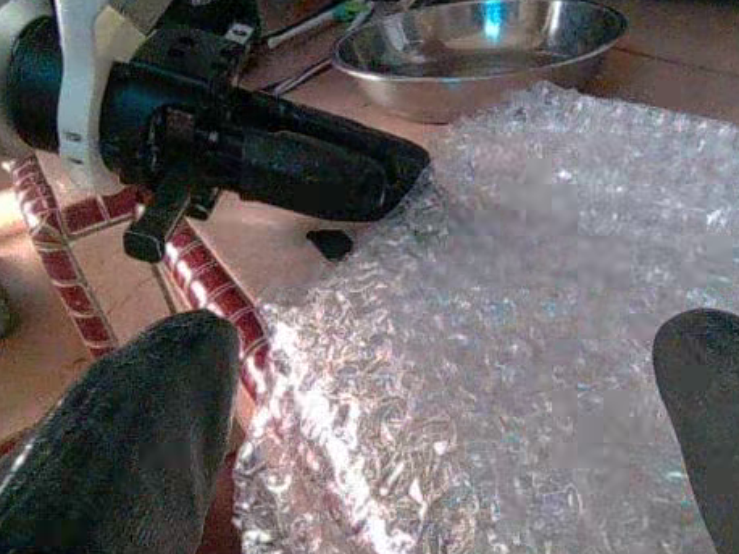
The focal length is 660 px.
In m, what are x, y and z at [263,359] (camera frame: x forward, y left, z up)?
(0.209, 0.034, -0.026)

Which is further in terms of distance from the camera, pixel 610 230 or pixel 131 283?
pixel 131 283

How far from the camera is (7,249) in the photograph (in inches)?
21.69

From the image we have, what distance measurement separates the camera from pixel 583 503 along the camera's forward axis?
116 millimetres

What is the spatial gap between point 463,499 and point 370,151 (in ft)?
0.497

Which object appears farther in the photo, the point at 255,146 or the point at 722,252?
the point at 255,146

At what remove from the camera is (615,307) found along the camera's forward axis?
0.508ft

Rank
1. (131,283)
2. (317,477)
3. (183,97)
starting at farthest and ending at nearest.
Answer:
(131,283) → (183,97) → (317,477)

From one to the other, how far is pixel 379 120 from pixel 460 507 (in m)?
0.276

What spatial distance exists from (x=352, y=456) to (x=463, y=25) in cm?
35.2

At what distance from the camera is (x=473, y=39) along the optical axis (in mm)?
427

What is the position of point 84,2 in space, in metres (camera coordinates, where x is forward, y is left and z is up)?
(0.212, 0.088, 0.085)

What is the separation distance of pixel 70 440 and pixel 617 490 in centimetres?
9.3

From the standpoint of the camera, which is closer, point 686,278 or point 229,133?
point 686,278

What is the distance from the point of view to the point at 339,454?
0.151 meters

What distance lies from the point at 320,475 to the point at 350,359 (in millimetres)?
34

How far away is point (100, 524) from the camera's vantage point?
0.199ft

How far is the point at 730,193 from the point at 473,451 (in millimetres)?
98

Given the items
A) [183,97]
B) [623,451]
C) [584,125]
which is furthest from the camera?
[183,97]

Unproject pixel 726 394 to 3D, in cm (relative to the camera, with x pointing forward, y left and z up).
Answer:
(7.6, -4.4, -1.4)

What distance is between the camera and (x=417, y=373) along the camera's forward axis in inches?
6.34

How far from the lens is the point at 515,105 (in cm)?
22.0

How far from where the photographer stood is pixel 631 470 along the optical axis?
11.7cm
